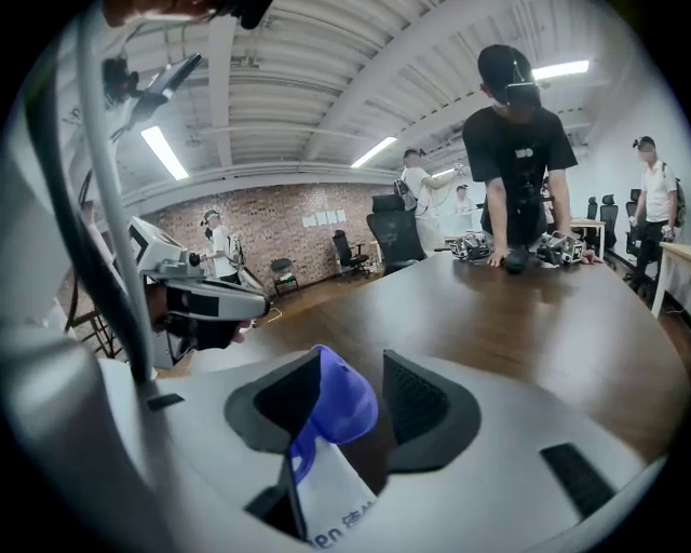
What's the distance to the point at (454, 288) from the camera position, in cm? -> 39.1
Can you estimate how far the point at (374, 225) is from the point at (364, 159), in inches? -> 90.8
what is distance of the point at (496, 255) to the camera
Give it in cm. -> 48.7
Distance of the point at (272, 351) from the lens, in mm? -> 289
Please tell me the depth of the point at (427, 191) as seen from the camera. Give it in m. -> 1.413
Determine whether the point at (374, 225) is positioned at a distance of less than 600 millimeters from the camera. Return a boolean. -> false
